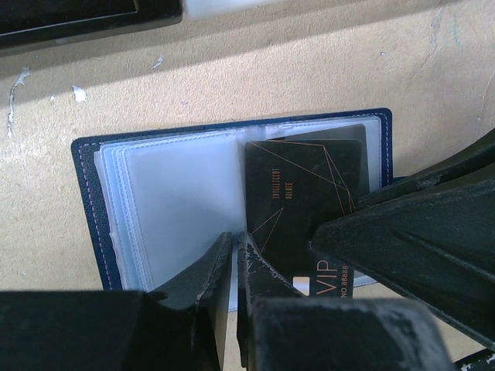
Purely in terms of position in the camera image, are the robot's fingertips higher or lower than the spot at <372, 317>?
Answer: higher
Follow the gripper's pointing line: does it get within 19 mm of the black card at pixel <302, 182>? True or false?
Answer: false
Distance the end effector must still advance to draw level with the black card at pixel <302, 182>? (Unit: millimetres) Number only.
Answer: 20
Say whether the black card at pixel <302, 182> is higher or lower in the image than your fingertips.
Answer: higher
